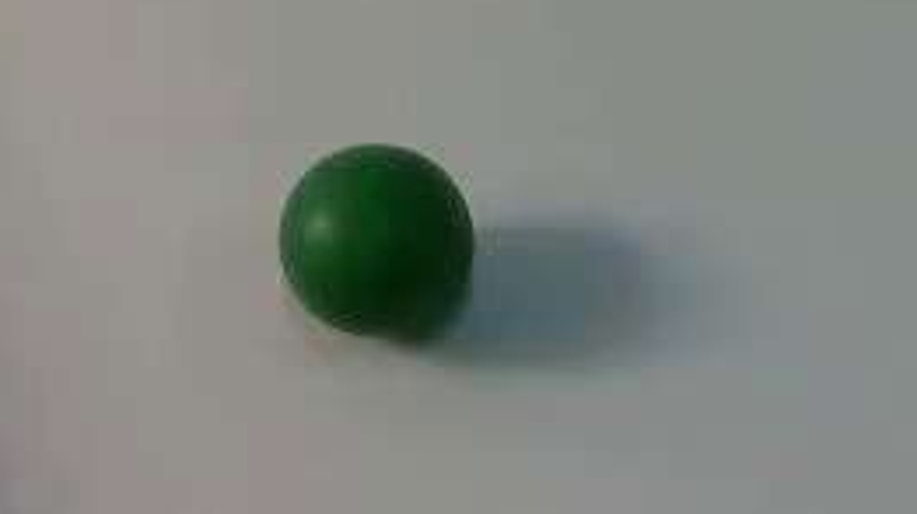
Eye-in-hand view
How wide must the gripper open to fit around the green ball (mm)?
41
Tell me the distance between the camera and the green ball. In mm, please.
453
